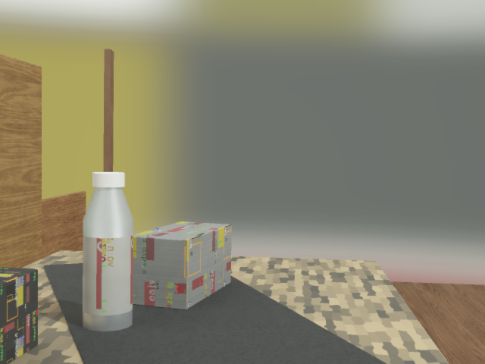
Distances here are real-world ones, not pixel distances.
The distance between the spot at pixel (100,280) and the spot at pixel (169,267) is 0.101 metres.
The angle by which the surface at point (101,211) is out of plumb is 20°.
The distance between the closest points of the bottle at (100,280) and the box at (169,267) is 0.051 metres.
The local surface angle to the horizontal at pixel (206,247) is 90°.
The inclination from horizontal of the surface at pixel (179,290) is 90°.
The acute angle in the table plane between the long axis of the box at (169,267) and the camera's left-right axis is 72°.
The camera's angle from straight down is 87°.
